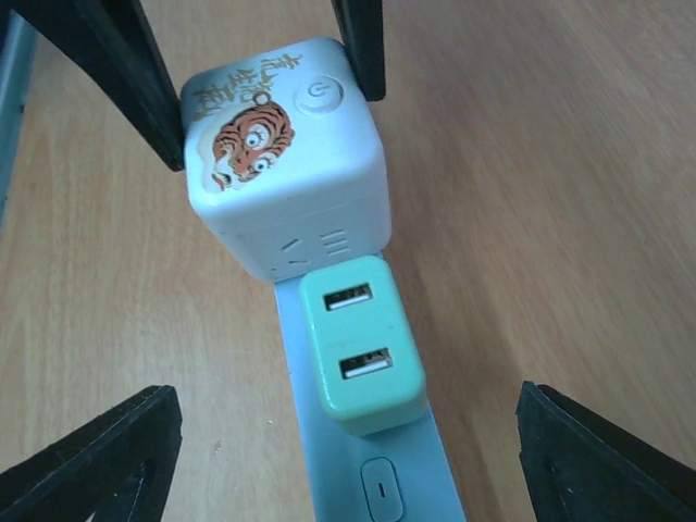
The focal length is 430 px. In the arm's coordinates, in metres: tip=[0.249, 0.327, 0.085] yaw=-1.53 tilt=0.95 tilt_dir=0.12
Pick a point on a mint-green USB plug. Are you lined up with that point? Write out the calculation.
Mint-green USB plug: at (368, 369)
Where the gripper would land if lowered vertically: (348, 411)
Gap right in the image ≈ 0.004 m
Gap up in the image ≈ 0.010 m
Image right, in the arm's axes = (cos(yaw), sin(yaw)) = (cos(-1.53), sin(-1.53)) = (0.041, -0.999)
Image up, in the arm's axes = (-sin(yaw), cos(yaw)) = (0.999, 0.041)
Move = gap right × image right + gap up × image up = 0.004 × (0.041, -0.999) + 0.010 × (0.999, 0.041) = (0.010, -0.004) m
Goal = tip + move = (0.249, 0.327) + (0.010, -0.004) = (0.259, 0.323) m
Length of the move = √(0.010² + (-0.004)²) = 0.011 m
Lined up (within 0.02 m)? 0.011 < 0.02, so yes
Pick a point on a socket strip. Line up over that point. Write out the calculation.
Socket strip: at (342, 483)
Where the gripper would land if lowered vertically: (348, 411)
Gap right in the image ≈ -0.007 m
Gap up in the image ≈ -0.014 m
Image right, in the arm's axes = (cos(yaw), sin(yaw)) = (cos(-1.53), sin(-1.53)) = (0.041, -0.999)
Image up, in the arm's axes = (-sin(yaw), cos(yaw)) = (0.999, 0.041)
Move = gap right × image right + gap up × image up = -0.007 × (0.041, -0.999) + (-0.014) × (0.999, 0.041) = (-0.014, 0.006) m
Goal = tip + move = (0.249, 0.327) + (-0.014, 0.006) = (0.235, 0.333) m
Length of the move = √((-0.014)² + 0.006²) = 0.015 m
Lined up before moving (within 0.02 m)? 0.015 < 0.02, so yes
